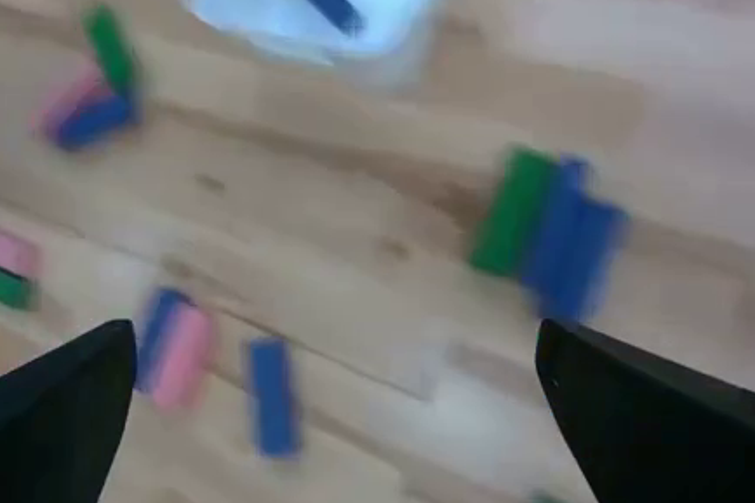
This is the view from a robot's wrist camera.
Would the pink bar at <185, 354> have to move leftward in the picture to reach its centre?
no
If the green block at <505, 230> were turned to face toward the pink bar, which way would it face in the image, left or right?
left
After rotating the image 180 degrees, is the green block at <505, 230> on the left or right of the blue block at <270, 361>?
left
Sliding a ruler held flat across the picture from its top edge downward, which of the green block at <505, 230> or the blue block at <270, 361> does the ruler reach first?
the green block
